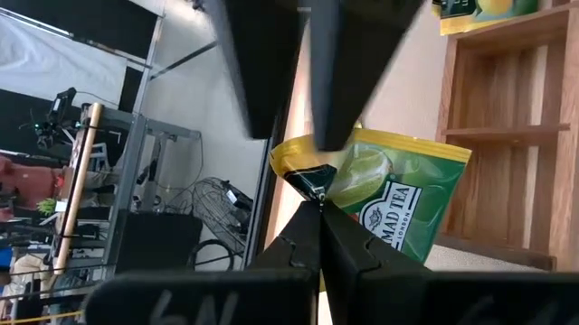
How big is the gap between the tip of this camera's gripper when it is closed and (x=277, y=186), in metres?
0.317

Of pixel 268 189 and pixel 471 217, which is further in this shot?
pixel 268 189

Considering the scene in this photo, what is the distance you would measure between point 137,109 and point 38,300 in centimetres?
266.1

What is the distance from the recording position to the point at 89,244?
2271 mm

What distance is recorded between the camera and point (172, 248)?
6.878ft

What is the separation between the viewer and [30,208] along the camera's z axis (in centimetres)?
220.9

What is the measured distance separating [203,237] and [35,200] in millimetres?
1315

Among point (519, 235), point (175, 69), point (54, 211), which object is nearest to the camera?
point (519, 235)

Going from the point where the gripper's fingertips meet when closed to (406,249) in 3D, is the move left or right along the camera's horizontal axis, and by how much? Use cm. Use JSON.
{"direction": "right", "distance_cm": 3.3}

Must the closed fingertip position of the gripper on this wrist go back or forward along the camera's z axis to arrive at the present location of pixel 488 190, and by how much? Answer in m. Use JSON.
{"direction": "forward", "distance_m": 0.116}

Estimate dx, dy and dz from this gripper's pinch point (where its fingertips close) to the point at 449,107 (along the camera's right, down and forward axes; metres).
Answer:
(0.110, -0.063, 0.112)

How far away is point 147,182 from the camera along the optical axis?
101.76 inches

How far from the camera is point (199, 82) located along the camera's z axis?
2.894 meters

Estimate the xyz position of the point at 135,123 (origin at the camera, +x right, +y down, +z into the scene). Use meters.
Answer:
(-1.254, -0.337, 2.331)

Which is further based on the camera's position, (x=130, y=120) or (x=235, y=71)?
(x=130, y=120)

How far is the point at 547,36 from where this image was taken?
20.5 cm

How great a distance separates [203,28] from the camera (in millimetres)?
3103

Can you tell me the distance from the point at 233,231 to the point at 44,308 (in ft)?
6.662

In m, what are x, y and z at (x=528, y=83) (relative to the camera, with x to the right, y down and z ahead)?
(0.179, -0.062, 0.219)

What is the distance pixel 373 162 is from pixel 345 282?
0.046 metres

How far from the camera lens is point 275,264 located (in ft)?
0.202

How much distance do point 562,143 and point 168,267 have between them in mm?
2278

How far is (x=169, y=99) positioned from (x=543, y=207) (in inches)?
145.51

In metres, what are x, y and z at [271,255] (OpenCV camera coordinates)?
(-0.004, 0.020, 0.066)

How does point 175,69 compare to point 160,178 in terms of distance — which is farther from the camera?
point 175,69

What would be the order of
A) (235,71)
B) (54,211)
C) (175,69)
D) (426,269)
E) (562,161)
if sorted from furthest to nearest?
(175,69) > (54,211) > (562,161) > (235,71) > (426,269)

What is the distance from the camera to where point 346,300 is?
0.071 m
